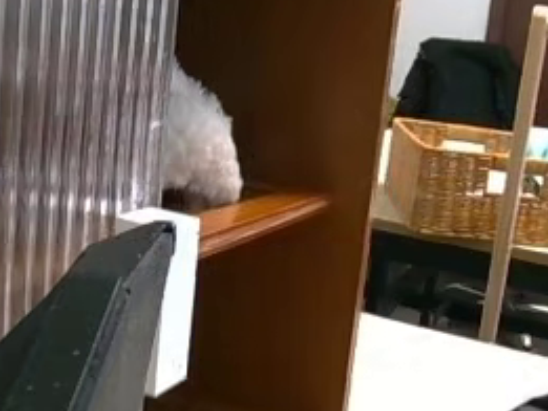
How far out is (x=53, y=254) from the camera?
272mm

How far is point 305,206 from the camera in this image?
488mm

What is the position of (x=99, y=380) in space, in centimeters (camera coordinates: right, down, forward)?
(-1.6, 1.6, 7.6)

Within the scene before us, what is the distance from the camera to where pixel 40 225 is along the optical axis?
0.870ft

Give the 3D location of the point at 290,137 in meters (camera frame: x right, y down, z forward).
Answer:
(0.012, -0.043, 0.532)

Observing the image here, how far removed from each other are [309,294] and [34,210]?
310 millimetres

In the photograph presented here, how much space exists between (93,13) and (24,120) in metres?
0.044

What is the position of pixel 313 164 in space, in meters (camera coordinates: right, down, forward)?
(0.026, -0.026, 0.530)

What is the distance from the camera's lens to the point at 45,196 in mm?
265

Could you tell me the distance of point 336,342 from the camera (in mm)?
551

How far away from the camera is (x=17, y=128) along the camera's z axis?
0.250 m

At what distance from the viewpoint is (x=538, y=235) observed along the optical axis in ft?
3.899

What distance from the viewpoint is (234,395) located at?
1.925ft

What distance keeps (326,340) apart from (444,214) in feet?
2.354

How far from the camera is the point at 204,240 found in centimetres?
38.5

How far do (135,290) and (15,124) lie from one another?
17.3 cm
